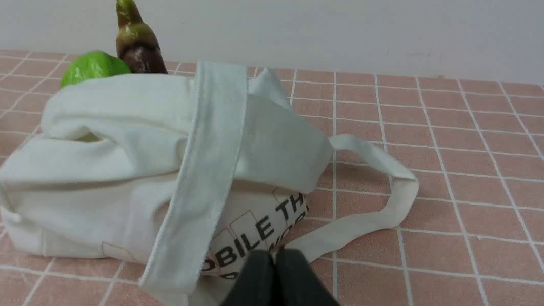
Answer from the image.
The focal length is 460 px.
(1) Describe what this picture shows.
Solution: A white cloth bag with long straps lies on a reddish-brown tiled surface, with a dark eggplant-like item and a bright green item at its far side and the dark tips of a gripper in front.
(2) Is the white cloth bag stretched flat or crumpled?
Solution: Crumpled and slumped over
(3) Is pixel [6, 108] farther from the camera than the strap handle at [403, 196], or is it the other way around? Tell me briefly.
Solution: Looking at pixel [6, 108] and the strap handle at [403, 196], the one further back is pixel [6, 108].
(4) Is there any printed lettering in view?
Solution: Yes, there is some dark lettering printed on the white fabric.
